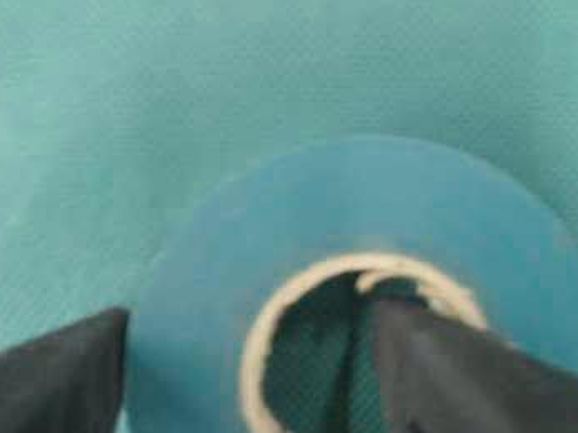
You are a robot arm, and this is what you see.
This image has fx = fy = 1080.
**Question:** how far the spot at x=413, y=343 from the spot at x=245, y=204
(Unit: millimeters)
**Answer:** 32 mm

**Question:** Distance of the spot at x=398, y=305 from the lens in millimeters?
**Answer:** 150 mm

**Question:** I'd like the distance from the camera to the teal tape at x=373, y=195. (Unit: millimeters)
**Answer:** 151 mm

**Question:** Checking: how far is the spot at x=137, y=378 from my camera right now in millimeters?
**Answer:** 148 mm

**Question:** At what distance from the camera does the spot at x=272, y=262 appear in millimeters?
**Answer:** 150 mm

